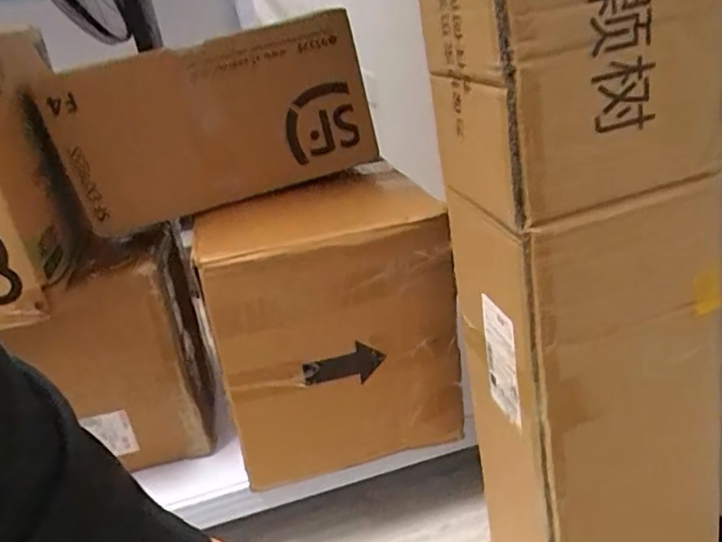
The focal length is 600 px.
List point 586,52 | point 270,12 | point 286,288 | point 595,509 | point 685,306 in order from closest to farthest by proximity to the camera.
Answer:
point 586,52
point 685,306
point 595,509
point 286,288
point 270,12

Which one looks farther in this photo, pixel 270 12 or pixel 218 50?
pixel 270 12

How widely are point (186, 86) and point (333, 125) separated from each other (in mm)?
209

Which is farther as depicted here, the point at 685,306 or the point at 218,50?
the point at 218,50

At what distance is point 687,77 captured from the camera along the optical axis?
461mm

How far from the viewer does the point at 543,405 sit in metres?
0.530

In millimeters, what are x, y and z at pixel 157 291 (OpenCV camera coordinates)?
(-266, 27, 805)

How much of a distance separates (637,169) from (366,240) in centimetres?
33.2

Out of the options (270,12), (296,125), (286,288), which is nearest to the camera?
(286,288)

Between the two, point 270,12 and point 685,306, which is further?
point 270,12

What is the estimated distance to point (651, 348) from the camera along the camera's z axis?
0.540m

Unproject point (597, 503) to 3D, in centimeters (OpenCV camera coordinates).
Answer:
(24.2, 23.7, 59.9)

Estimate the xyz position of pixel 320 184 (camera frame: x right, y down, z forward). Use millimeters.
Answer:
(-56, -122, 858)

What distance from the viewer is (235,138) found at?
867 millimetres

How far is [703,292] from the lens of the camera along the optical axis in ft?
1.741

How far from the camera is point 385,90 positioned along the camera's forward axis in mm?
792

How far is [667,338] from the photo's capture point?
1.774ft

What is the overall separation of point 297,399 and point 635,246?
0.578 m

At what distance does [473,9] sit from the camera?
0.439 meters

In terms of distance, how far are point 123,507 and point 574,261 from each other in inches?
14.67

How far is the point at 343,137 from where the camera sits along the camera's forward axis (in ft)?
2.758

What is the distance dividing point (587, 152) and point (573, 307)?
0.437ft

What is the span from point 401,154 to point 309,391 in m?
0.378
